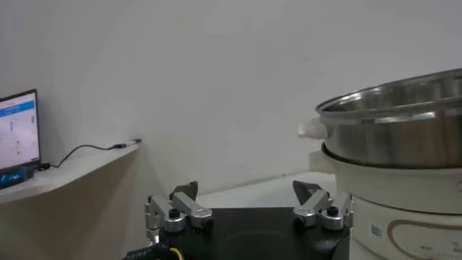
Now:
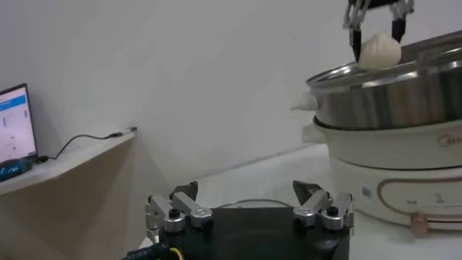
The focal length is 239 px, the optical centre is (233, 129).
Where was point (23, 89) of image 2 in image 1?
[33, 95]
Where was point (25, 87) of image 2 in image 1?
[34, 93]
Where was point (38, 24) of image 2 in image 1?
[54, 33]
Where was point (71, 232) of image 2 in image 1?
[66, 241]
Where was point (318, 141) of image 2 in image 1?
[326, 171]
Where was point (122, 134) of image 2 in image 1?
[126, 146]
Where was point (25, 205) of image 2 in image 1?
[23, 211]
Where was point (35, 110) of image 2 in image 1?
[43, 115]
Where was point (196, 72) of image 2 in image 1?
[205, 88]
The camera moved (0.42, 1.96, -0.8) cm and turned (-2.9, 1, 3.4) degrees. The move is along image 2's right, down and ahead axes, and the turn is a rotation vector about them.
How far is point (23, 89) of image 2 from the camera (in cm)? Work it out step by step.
In image 1: (33, 95)
Lens distortion: small
Without the rotation = (33, 95) rotated by (2.9, -1, -3.4) degrees = (22, 94)
Disparity in y = 94 − 89 = 5 px, too small to triangulate
Depth by eye ≈ 76.0 cm
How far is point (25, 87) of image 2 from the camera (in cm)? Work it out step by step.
In image 1: (34, 93)
Lens distortion: small
Without the rotation = (34, 93) rotated by (2.9, -1, -3.4) degrees = (23, 92)
Disparity in y = 92 − 87 = 5 px, too small to triangulate
Depth by eye ≈ 76.0 cm
